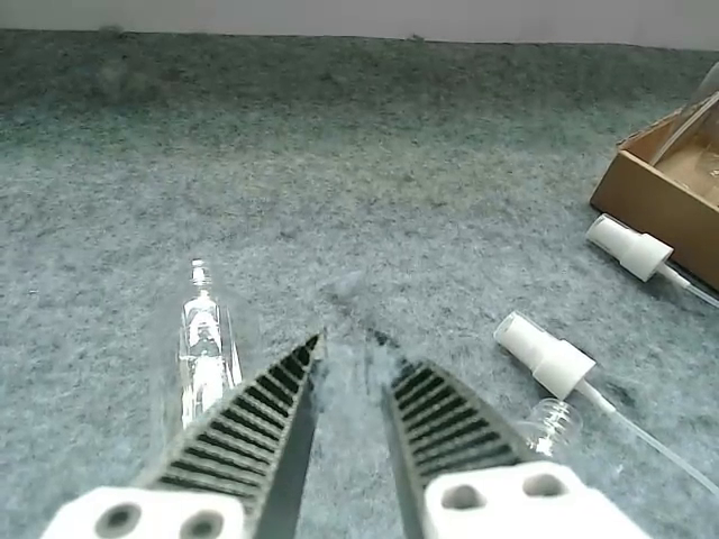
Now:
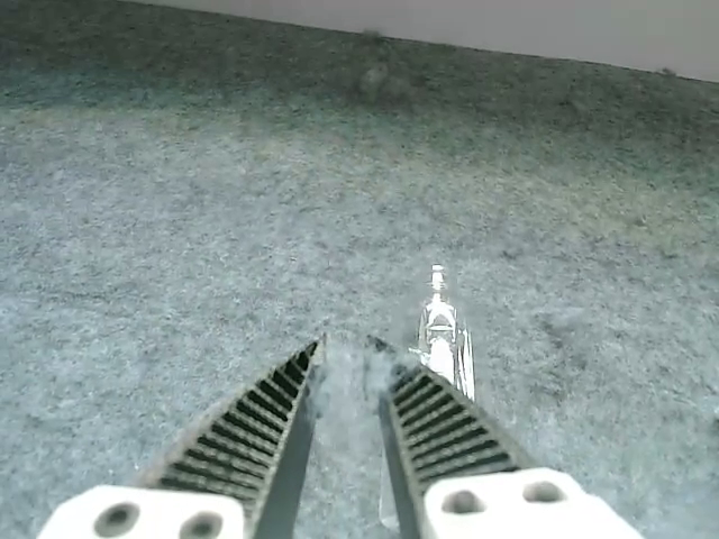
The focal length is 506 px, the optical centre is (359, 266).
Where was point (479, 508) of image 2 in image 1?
on the gripper
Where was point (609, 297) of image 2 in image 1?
[389, 254]
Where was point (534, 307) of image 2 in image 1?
[317, 281]
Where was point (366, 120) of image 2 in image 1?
[113, 122]
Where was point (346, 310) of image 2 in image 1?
[106, 335]
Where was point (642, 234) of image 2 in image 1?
[412, 188]
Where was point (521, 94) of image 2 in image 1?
[283, 75]
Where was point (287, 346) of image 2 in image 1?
[32, 396]
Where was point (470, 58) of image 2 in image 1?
[225, 45]
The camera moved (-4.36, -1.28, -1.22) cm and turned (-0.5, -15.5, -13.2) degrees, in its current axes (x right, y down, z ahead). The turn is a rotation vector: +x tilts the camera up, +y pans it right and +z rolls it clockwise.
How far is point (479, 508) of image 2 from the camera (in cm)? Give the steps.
In image 1: it moves with the camera, so can't triangulate
Estimated depth ~ 7.6 cm
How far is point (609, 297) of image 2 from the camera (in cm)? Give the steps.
In image 1: (389, 254)
Lens distortion: small
With the camera's turn undone = (389, 254) rotated by (0.5, 15.5, 13.2) degrees = (534, 273)
Parallax in x = 534 - 609 = -75 px
Pixels from centre = 534 - 359 = 175 px
Depth = (focal length * move right - pixels from centre * move ahead) / parallax = (506 * (-4.36) - 175 * (-1.22)) / (-75) = (-2206.16 - (-213.5)) / (-75) = -1992.66 / (-75) = 26.6 cm
